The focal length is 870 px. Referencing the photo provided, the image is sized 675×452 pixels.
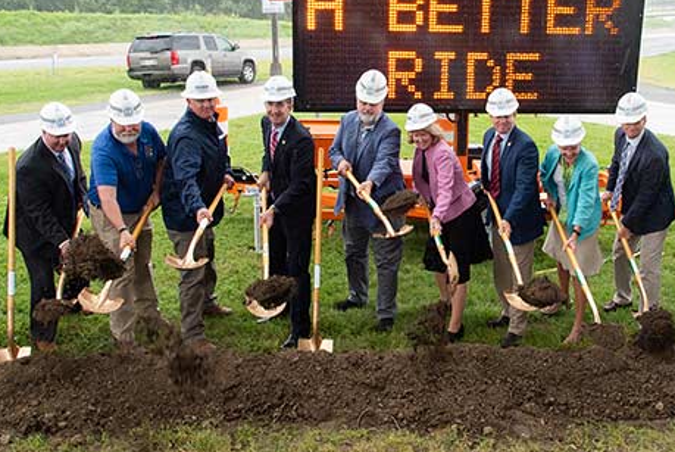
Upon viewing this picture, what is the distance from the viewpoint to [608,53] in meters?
7.27

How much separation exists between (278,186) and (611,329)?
2.58 m

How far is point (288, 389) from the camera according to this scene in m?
5.69

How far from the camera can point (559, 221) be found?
21.7 feet

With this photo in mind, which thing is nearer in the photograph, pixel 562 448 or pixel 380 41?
pixel 562 448

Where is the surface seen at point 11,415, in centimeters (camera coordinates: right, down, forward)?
(-195, 113, 554)

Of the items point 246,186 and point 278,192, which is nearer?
point 278,192

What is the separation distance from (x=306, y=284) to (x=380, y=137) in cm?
125

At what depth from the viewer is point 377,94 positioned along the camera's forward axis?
21.4ft

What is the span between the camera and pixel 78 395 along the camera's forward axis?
5.66 metres

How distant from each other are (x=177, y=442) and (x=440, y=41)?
3.85m

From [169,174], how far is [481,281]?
3218 millimetres

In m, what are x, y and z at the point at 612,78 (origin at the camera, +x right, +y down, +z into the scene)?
(2.39, -1.28, 7.34)

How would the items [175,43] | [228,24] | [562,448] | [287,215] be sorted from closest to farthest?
[562,448], [287,215], [175,43], [228,24]

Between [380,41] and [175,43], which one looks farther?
[175,43]

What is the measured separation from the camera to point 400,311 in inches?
289

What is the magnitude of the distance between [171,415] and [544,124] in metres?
13.3

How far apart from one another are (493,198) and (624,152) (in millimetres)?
1092

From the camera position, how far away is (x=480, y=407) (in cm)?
551

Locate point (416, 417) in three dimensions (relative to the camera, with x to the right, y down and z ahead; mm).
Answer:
(498, 1178, 5462)

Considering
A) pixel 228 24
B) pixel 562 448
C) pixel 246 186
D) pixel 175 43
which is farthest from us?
pixel 228 24

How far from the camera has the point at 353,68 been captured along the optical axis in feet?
23.8

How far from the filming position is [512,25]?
7200 millimetres
